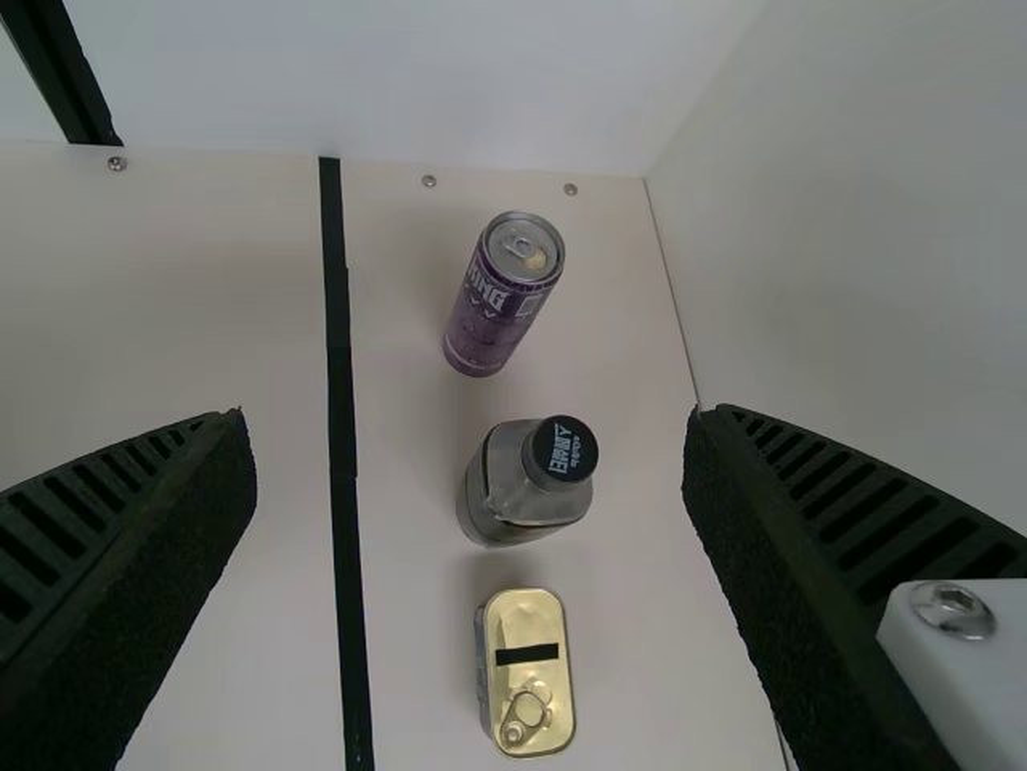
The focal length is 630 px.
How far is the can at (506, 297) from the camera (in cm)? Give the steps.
True size ≈ 5.3 cm
Endpoints: (465, 276), (536, 312)
Size in the image = √((536 − 465)² + (312 − 276)²) = 80 px
Distance from the camera = focal length × true size ÷ size in the image = 630 × 5.3 ÷ 80 = 41.7 cm
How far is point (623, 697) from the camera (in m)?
0.46
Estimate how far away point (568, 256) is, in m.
0.59
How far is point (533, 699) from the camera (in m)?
0.40
